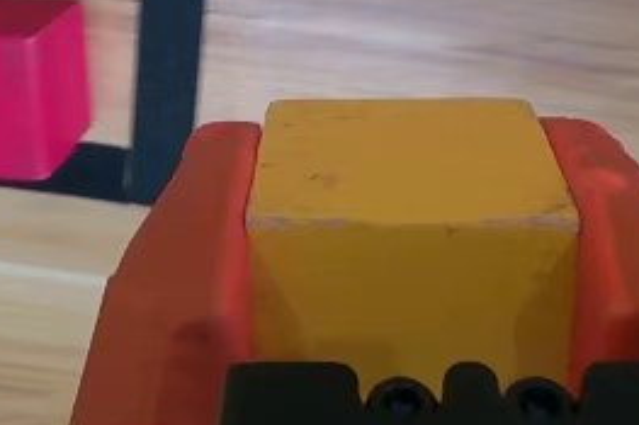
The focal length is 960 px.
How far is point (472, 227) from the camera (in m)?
0.11
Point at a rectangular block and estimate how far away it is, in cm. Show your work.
Pixel: (414, 222)
Endpoints: (251, 245), (574, 245)
Apparent size = 574 - 251 = 323 px
Real size: about 3.8 cm
Depth = focal length * real size / apparent size = 960 * 3.8 / 323 = 11.3 cm
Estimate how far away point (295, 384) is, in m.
0.08
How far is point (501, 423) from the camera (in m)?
0.08
